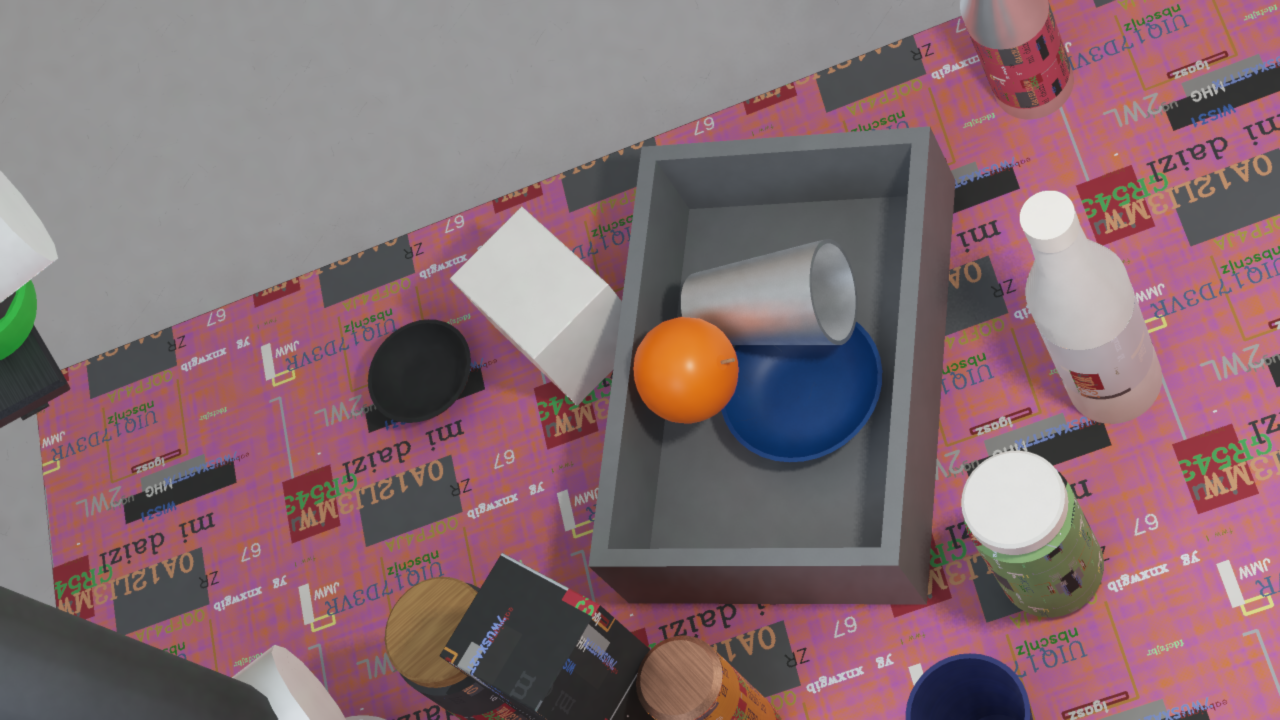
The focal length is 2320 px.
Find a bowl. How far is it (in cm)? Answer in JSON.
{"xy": [419, 371], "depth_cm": 164.6}
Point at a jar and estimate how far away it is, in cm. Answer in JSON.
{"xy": [1032, 533], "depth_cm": 131.0}
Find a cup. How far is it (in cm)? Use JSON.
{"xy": [778, 297], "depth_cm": 147.2}
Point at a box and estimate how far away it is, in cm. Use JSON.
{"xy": [547, 649], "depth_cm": 129.2}
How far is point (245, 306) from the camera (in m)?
1.728
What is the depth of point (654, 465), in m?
1.542
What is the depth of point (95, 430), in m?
1.728
